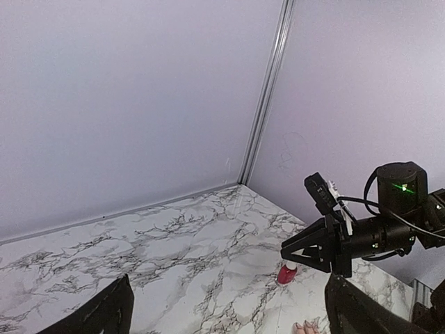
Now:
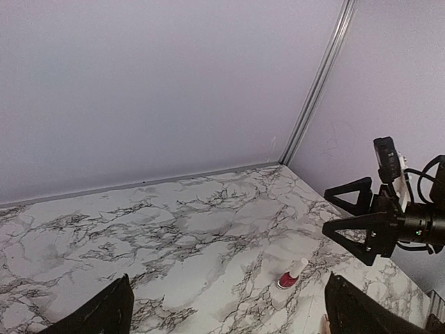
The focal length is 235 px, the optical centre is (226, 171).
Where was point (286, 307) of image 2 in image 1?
[252, 320]
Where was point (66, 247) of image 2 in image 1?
[32, 283]
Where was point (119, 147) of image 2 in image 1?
[75, 185]
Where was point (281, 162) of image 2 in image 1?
[240, 182]
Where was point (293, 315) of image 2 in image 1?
[260, 328]
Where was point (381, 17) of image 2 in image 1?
[317, 25]
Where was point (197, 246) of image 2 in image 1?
[156, 272]
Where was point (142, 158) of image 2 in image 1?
[99, 193]
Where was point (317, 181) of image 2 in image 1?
[277, 195]
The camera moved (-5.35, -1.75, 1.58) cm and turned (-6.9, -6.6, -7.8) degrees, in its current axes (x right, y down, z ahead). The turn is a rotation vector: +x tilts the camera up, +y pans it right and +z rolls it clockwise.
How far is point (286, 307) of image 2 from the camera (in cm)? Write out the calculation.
Same point in image 1: (252, 320)
Lens distortion: too large to triangulate
Depth by eye ≈ 37.3 cm
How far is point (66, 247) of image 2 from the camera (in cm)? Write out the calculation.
Same point in image 1: (32, 283)
Lens distortion: too large to triangulate
Depth by eye ≈ 33.9 cm
